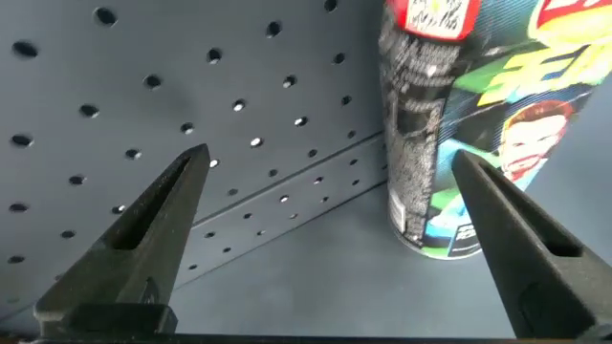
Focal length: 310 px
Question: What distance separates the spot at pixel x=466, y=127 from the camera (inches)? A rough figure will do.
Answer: Around 5 in.

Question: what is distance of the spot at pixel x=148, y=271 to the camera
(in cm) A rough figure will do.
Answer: The spot at pixel x=148, y=271 sits about 8 cm away.

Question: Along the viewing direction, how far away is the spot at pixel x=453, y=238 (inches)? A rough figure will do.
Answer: That's 7 in.

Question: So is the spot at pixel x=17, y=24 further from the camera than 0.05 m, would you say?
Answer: yes

